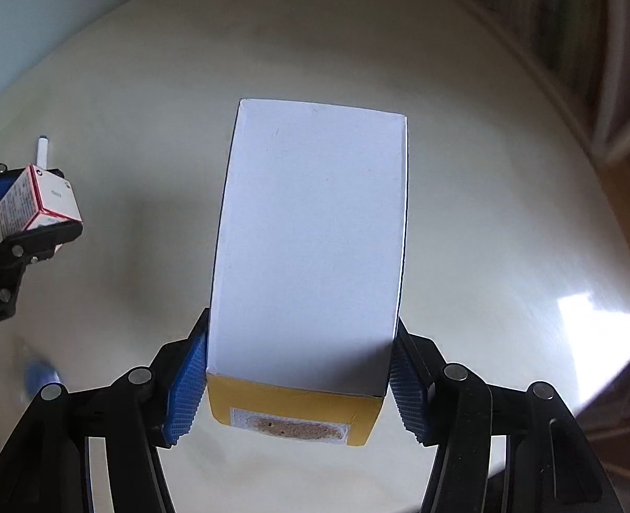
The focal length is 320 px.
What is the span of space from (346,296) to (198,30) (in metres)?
0.330

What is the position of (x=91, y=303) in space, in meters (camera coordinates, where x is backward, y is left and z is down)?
(-0.206, 0.175, 0.040)

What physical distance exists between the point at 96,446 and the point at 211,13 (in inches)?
17.45

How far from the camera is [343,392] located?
9.0cm

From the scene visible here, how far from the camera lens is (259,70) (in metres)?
0.240

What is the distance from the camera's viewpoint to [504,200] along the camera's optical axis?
202 mm

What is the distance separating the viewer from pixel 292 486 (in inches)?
6.76

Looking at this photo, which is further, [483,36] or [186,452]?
[483,36]

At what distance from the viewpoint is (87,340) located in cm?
20.0

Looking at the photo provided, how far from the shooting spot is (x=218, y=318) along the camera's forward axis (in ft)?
0.302

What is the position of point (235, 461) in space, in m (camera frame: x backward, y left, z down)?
(-0.177, 0.050, 0.138)

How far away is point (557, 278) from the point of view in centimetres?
18.7

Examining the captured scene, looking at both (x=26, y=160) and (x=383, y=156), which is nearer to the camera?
(x=383, y=156)

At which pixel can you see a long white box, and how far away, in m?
[310,237], 0.091 m

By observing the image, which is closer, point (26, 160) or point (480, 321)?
point (480, 321)

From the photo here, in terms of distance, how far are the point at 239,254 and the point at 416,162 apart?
16.6 centimetres

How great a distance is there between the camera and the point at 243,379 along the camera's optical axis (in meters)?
0.091
